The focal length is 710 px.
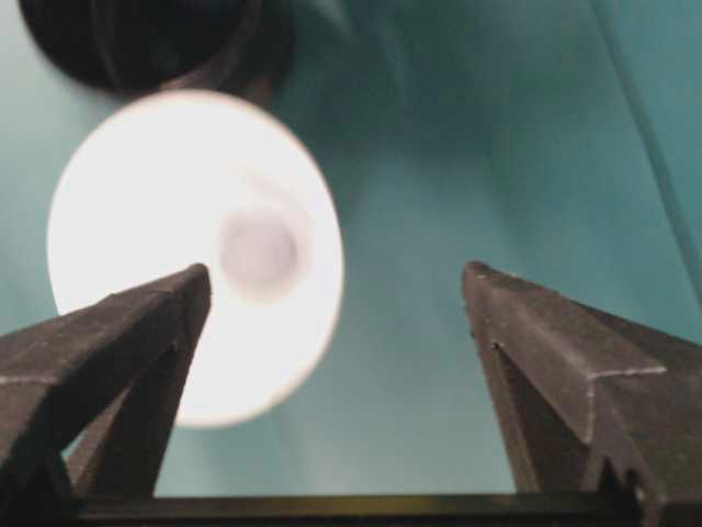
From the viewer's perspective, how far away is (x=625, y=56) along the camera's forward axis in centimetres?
25.5

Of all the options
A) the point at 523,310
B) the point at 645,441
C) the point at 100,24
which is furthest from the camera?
the point at 100,24

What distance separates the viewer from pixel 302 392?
27.1cm

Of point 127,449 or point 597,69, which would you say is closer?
point 127,449

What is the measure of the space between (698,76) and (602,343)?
0.644ft

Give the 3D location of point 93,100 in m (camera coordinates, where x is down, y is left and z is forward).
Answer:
(-0.066, 0.096, 0.271)

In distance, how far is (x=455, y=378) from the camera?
267mm

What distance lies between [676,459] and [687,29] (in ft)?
0.741

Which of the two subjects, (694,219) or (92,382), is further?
(694,219)

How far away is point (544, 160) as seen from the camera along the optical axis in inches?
10.20

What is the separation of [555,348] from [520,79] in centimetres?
18.1

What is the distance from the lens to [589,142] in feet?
0.844

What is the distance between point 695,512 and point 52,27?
0.731 feet

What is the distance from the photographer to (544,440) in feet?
0.405

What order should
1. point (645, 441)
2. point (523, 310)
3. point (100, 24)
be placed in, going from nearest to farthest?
point (645, 441) → point (523, 310) → point (100, 24)

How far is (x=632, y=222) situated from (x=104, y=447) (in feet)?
0.679

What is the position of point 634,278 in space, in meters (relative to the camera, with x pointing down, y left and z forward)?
(0.002, -0.105, 0.259)

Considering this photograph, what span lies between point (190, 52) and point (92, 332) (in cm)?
18.0

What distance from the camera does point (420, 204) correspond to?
0.264 m

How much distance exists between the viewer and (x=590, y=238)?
259 millimetres

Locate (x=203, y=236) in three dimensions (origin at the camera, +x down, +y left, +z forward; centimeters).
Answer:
(-1.4, 5.3, 26.6)

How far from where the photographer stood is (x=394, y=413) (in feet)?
0.883
